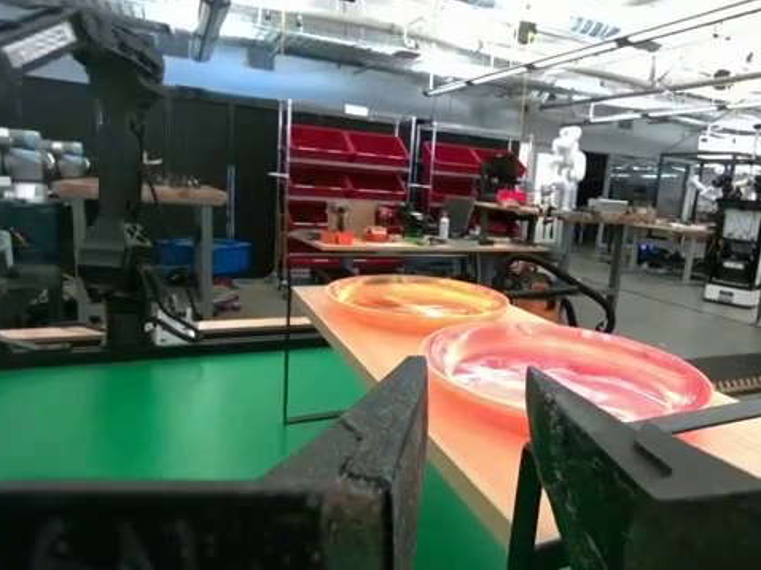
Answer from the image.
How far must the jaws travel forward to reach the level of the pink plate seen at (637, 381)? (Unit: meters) about 0.162 m
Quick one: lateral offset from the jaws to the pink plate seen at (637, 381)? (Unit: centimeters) right by 11.4 cm
